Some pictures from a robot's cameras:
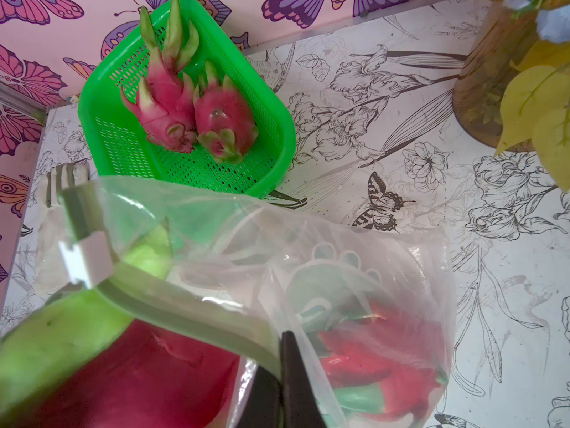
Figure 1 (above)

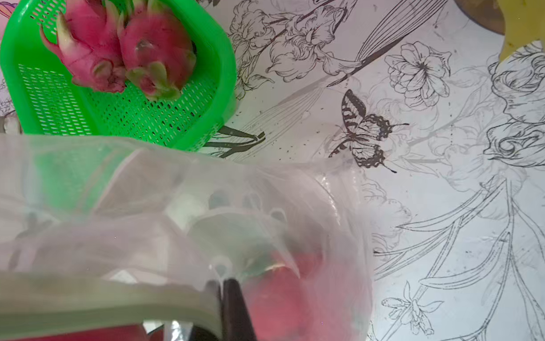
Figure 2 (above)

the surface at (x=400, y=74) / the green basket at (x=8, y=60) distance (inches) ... 20.7
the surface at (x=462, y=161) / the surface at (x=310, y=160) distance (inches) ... 5.2
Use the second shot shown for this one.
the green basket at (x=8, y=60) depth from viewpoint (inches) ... 14.6
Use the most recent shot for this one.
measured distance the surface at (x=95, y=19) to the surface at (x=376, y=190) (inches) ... 15.1
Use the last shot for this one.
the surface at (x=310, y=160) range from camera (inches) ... 13.3
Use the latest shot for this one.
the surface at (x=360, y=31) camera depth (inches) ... 13.2
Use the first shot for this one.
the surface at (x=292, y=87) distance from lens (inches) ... 16.0
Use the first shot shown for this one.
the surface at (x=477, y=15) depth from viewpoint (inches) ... 13.7
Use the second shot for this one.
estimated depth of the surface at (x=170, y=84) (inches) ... 12.7
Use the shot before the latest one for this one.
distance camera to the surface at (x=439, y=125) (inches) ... 13.1
